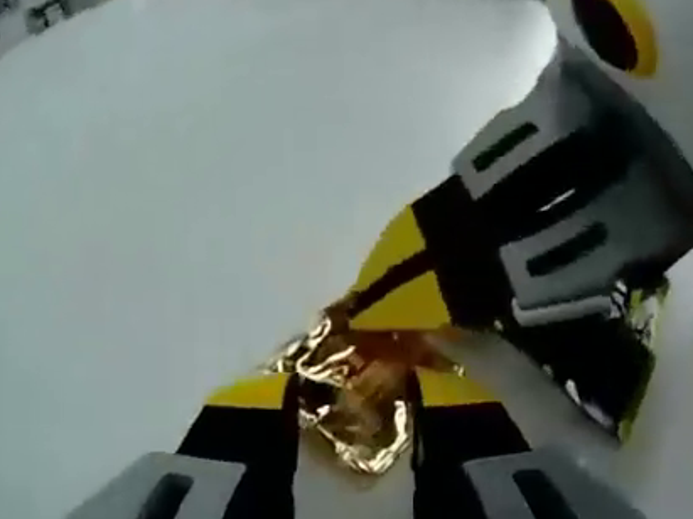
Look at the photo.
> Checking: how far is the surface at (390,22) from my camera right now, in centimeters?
It's 37.6 cm away.
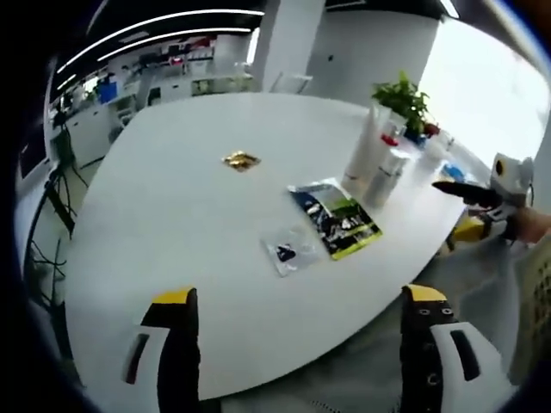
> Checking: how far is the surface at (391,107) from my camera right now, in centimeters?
It's 76.6 cm away.
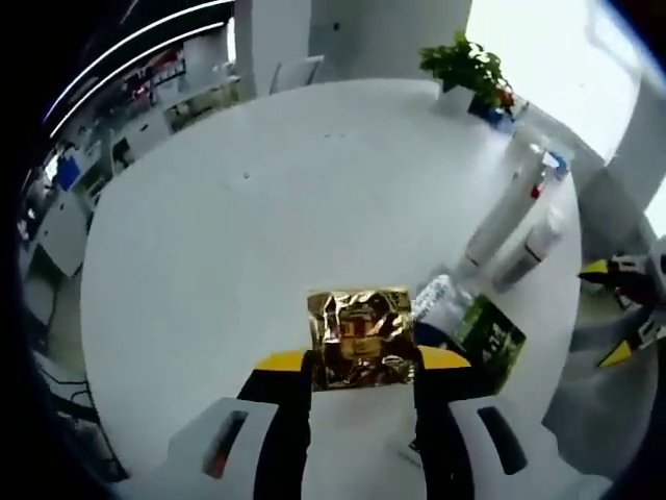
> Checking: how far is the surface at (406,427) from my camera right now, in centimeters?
It's 15.7 cm away.
